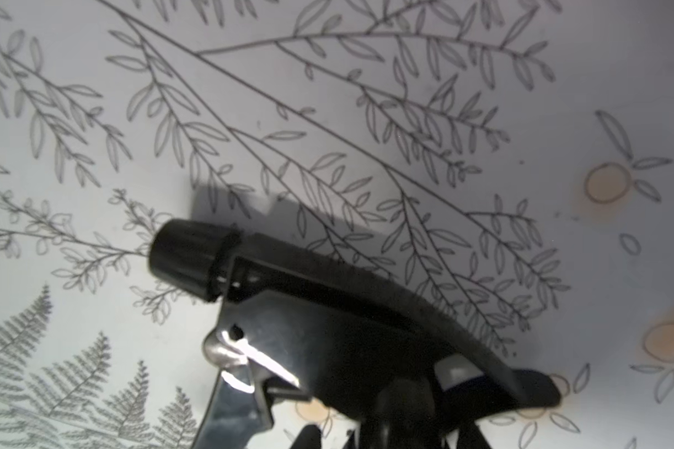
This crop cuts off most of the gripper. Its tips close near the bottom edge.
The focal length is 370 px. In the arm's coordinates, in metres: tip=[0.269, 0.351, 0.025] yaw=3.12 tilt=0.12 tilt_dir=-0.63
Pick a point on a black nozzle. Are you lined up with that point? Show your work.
Black nozzle: pixel (337, 346)
Where the gripper would land: (391, 408)
Error right in the image ≈ -0.011 m
Error up in the image ≈ 0.031 m
Image right, in the arm's axes = (cos(yaw), sin(yaw)) = (cos(3.12), sin(3.12)) = (-1.000, 0.022)
Image up, in the arm's axes = (-sin(yaw), cos(yaw)) = (-0.022, -1.000)
Move = error right × image right + error up × image up = -0.011 × (-1.000, 0.022) + 0.031 × (-0.022, -1.000) = (0.010, -0.031) m
Target = tip + move = (0.269, 0.351) + (0.010, -0.031) = (0.279, 0.320) m
Length of the move = √(0.010² + (-0.031)²) = 0.033 m
Lined up (within 0.02 m)? 0.033 ≥ 0.02, so no
